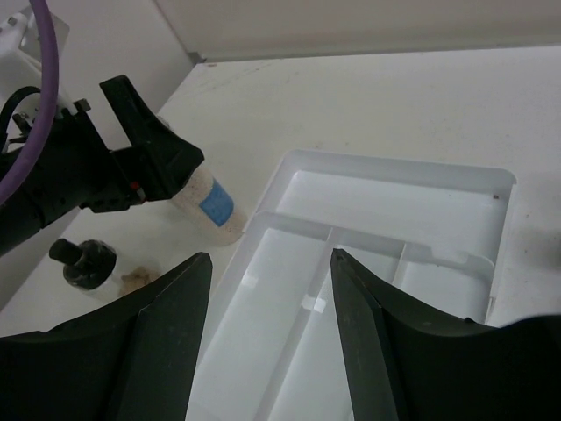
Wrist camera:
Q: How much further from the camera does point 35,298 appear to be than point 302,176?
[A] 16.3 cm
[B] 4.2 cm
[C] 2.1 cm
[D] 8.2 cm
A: D
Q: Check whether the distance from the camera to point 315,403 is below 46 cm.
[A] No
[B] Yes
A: B
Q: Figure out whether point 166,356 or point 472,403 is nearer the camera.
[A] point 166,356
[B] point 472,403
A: B
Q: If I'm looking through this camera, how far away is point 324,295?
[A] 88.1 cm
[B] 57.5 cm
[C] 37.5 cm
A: C
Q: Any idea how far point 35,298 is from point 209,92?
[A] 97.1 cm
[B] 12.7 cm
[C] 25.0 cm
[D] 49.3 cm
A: D
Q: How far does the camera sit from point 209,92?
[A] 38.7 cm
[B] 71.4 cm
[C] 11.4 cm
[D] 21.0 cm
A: B
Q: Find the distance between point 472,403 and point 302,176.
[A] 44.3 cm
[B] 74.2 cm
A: A
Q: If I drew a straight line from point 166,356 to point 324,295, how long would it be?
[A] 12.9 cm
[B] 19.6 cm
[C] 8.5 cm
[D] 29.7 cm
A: D
